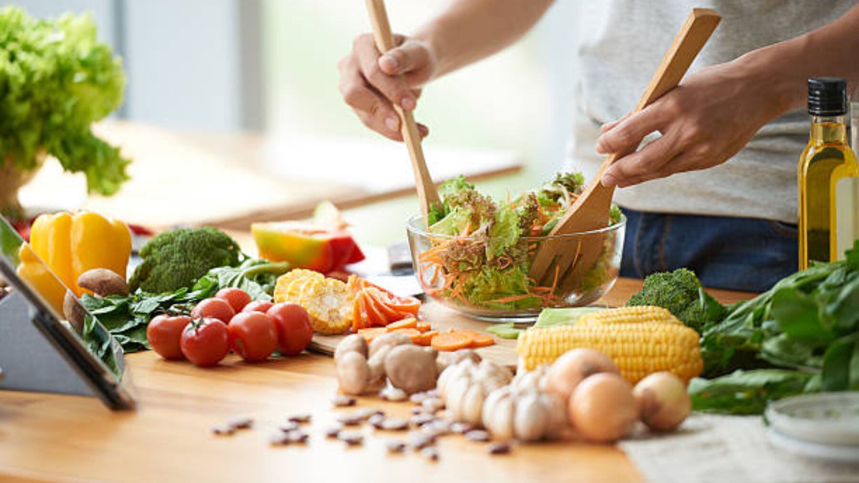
**Question:** From this photo, how wide is the corn cob at (619,342), in m?
**Answer:** 0.05 meters

**Question:** From this photo, how wide is the yellow bell pepper at (81,244), in m?
**Answer:** 0.10 meters

**Question:** Compute the real length of the halved bell pepper at (306,245). (Unit: m)
**Answer:** 0.12 meters

